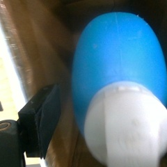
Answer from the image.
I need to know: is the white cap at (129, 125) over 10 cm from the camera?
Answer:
no
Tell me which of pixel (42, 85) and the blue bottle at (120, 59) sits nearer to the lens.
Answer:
blue bottle at (120, 59)
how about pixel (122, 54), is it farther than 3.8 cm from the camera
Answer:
yes
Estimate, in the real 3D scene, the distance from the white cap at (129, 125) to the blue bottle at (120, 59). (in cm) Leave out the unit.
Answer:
3.0
